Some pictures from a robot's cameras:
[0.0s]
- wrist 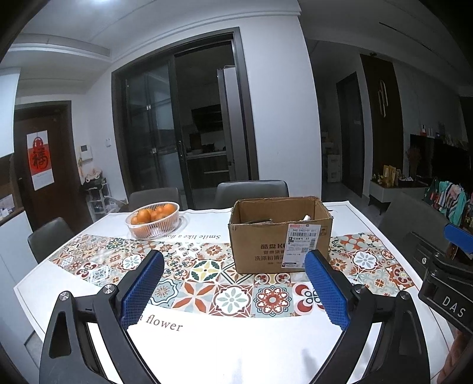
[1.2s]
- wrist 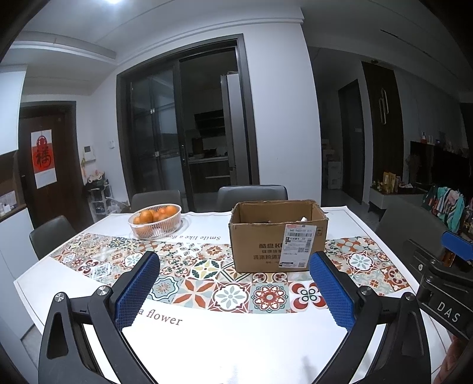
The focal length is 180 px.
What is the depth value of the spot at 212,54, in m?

around 1.48 m

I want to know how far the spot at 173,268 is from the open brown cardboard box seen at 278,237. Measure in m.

around 0.33 m

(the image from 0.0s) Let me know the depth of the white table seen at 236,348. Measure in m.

around 0.25 m

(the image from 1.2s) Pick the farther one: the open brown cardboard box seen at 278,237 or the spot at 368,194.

the spot at 368,194

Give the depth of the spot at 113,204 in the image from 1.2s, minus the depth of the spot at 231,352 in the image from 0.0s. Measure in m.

1.62 m

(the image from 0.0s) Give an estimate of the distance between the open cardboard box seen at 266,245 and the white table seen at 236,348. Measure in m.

around 0.23 m

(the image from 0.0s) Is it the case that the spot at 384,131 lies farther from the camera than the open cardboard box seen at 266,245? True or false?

true

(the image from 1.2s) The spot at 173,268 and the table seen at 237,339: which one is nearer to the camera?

the table seen at 237,339

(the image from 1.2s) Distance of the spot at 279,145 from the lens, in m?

around 1.53 m

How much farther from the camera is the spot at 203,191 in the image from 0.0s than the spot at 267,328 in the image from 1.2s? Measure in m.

3.25 m

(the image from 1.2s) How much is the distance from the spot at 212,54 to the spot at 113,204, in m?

around 2.07 m

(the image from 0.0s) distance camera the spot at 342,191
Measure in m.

around 2.90 m

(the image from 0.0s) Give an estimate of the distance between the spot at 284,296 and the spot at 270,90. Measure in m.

around 1.54 m

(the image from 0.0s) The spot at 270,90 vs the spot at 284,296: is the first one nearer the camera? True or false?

false

